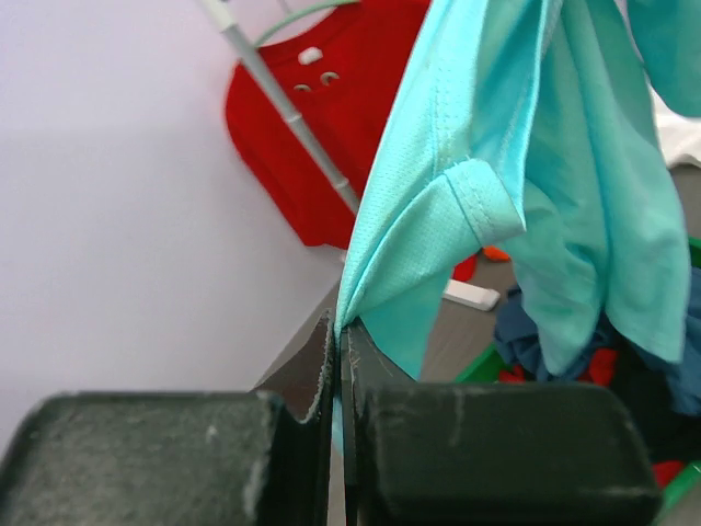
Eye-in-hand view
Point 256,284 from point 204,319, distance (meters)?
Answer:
Approx. 0.114m.
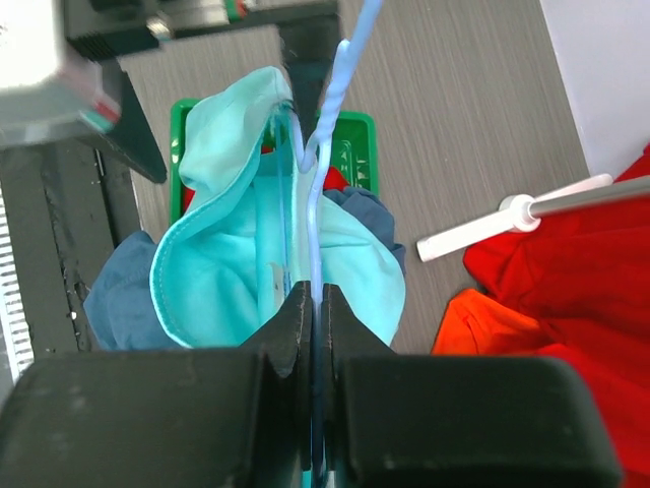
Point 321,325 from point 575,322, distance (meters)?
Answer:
Approx. 0.492m.
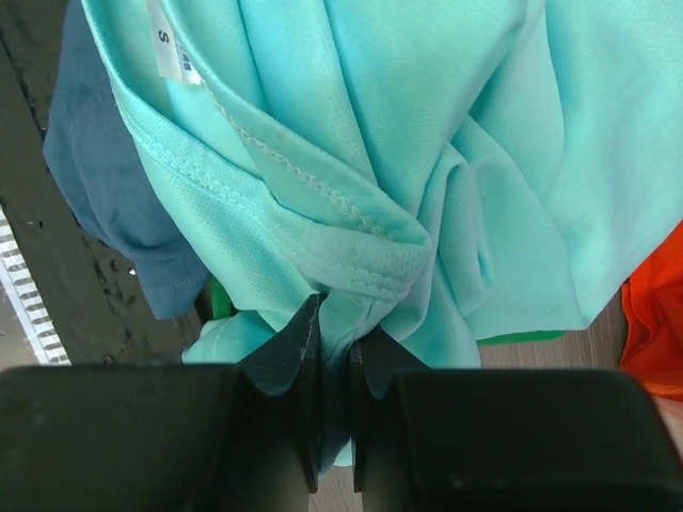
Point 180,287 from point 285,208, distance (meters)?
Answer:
Approx. 0.120m.
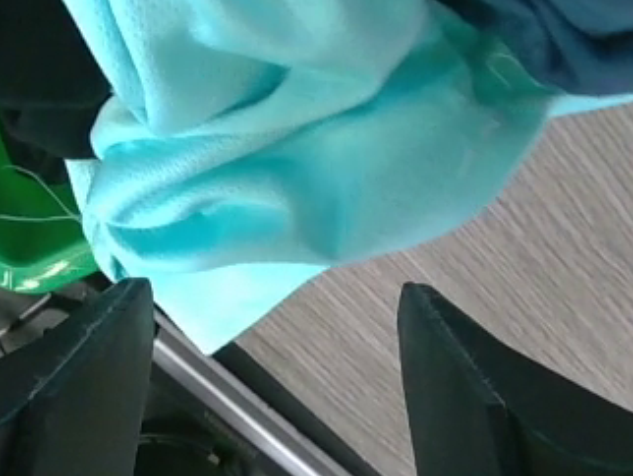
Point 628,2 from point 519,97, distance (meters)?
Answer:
Approx. 0.039m.
